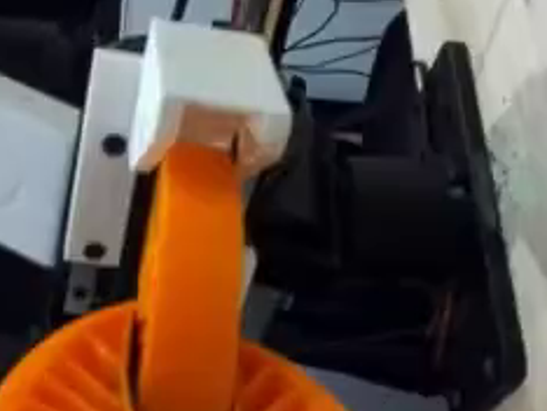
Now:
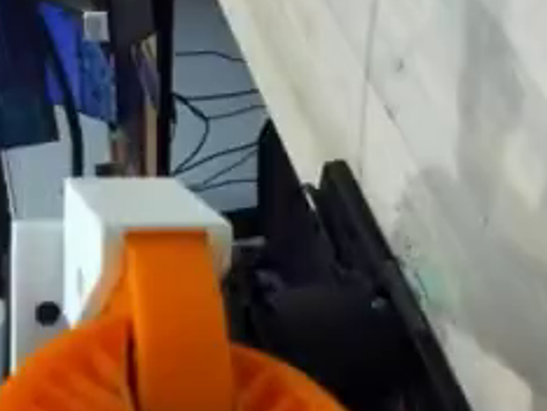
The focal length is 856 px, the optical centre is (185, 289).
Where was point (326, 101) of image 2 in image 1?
out of view
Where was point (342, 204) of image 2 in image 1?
[450, 86]
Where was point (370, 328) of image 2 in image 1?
[441, 212]
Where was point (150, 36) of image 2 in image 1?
out of view
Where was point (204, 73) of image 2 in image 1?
out of view
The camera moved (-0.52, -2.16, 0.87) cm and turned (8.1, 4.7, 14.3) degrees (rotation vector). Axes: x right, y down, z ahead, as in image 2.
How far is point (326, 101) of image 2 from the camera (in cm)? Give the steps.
Same point in image 1: out of view, so can't triangulate
Estimated depth ≈ 49.1 cm
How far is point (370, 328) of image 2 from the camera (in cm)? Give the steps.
Same point in image 1: (441, 212)
Lens distortion: small
Without the rotation = (441, 212) rotated by (-8.1, -4.7, -14.3) degrees = (354, 282)
Shift in y = 282 - 328 = -46 px
Pixels from centre = 282 - 289 = -7 px
Depth = (focal length * move down - pixels from centre * move ahead) / shift = (856 * (-2.16) - (-7) * 0.87) / (-46) = (-1848.96 - (-6.09)) / (-46) = -1842.87 / (-46) = 40.1 cm
